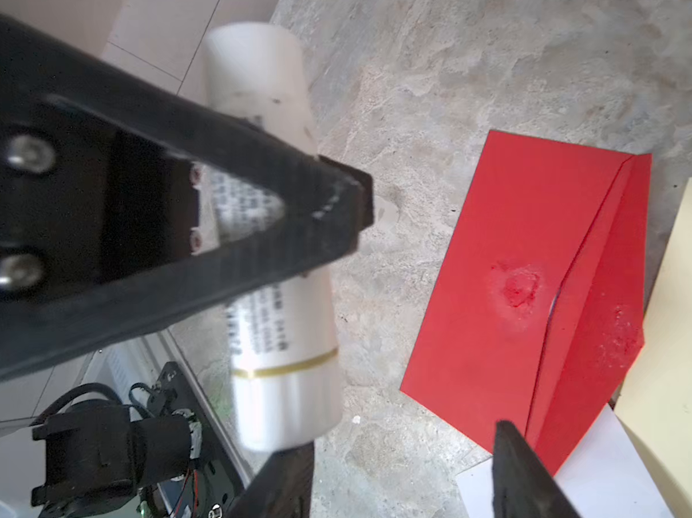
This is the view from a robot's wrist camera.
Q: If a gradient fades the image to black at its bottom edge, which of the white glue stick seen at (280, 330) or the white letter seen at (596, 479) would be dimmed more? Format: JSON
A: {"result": "the white letter"}
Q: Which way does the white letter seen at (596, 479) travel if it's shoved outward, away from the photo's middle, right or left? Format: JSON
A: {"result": "right"}
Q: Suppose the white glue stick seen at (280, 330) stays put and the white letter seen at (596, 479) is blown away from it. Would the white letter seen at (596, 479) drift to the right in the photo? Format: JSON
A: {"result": "yes"}
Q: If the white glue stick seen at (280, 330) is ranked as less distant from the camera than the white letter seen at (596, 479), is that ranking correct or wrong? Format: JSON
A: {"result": "correct"}
